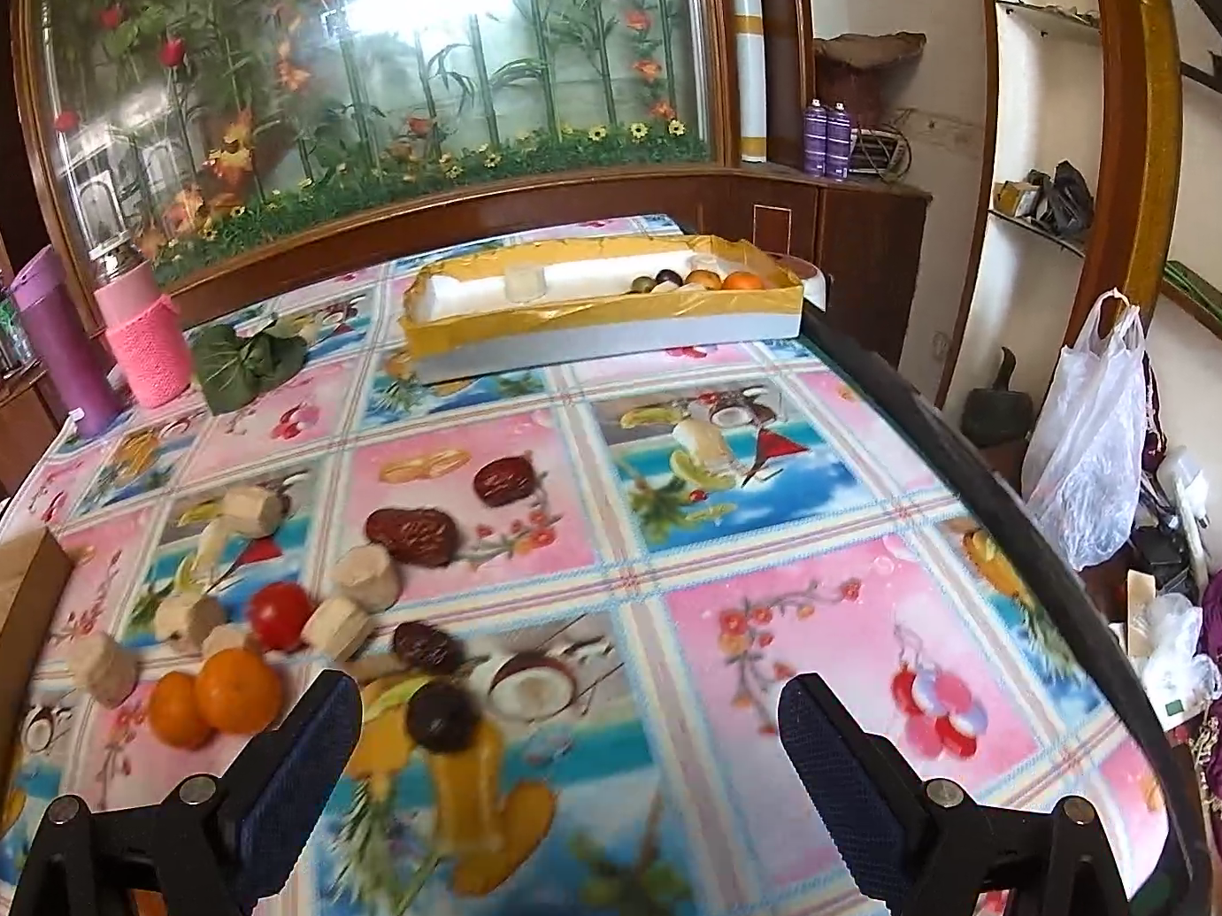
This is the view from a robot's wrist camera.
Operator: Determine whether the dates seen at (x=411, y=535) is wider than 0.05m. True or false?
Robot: false
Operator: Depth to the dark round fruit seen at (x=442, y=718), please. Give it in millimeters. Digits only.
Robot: 172
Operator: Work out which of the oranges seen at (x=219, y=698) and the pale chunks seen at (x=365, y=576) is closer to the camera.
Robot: oranges
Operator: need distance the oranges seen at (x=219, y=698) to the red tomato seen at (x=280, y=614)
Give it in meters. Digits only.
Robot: 0.045
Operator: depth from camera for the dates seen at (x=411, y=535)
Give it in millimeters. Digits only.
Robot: 230
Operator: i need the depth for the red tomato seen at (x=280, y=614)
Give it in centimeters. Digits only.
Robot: 20.0
